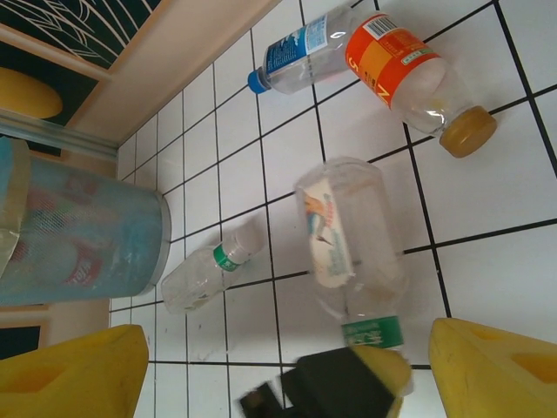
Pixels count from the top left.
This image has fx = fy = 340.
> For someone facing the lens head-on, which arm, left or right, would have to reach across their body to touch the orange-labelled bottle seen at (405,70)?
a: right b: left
a
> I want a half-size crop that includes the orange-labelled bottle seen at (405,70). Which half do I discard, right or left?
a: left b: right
a
